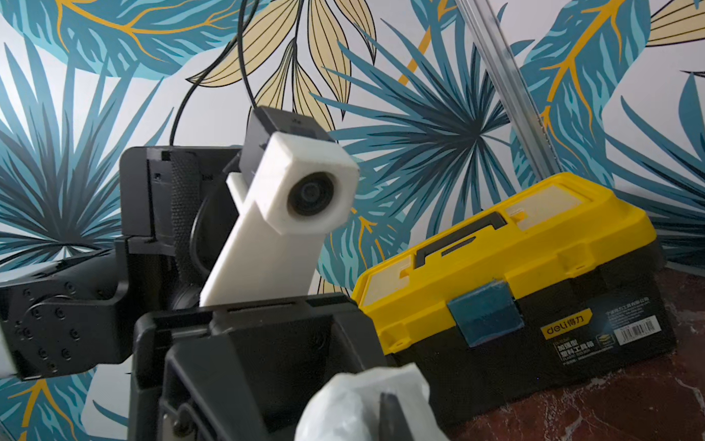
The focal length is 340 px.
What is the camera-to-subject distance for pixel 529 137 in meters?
0.61

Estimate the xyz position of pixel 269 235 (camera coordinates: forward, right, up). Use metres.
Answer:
(0.143, -0.034, -0.006)

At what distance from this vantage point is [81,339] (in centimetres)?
19.7

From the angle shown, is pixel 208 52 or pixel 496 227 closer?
pixel 496 227

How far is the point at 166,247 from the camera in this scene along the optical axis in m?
0.20

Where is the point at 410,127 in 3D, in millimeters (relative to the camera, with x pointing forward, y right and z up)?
(604, 103, 154)

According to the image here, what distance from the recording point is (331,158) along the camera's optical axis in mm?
130

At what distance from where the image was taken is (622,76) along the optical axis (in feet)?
1.39

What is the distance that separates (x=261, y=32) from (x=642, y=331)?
0.63 meters

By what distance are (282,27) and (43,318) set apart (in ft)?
1.64

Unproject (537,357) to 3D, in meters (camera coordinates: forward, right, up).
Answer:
(0.387, 0.212, -0.145)

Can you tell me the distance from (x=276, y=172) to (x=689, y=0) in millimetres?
456

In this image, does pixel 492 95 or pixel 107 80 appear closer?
pixel 107 80

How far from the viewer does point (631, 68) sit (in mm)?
410

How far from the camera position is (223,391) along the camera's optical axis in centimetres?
11.1

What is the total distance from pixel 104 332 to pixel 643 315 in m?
0.47

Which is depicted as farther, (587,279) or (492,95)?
(492,95)

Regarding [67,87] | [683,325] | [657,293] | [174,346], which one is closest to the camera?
[174,346]

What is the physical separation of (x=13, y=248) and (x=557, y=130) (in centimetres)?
90.1

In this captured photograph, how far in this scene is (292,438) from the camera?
14.9cm

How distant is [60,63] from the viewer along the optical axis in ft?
1.74

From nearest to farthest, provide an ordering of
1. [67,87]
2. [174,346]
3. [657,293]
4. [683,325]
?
1. [174,346]
2. [657,293]
3. [683,325]
4. [67,87]

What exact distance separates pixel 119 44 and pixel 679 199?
0.82 m
